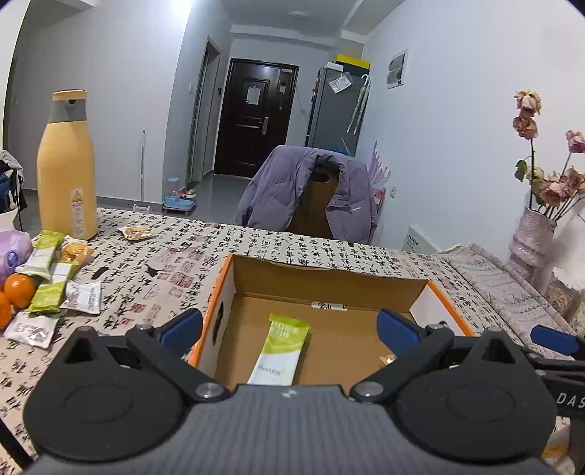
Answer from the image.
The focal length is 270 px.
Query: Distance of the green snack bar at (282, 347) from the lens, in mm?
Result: ~302 millimetres.
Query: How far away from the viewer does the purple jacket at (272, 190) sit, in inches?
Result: ~45.9 inches.
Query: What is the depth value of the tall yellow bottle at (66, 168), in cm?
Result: ~36.9 centimetres.
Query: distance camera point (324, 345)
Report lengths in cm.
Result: ~34.8 centimetres.
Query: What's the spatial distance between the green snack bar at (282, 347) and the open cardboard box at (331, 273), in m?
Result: ~0.145 metres.
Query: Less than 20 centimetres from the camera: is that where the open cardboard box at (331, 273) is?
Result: No.
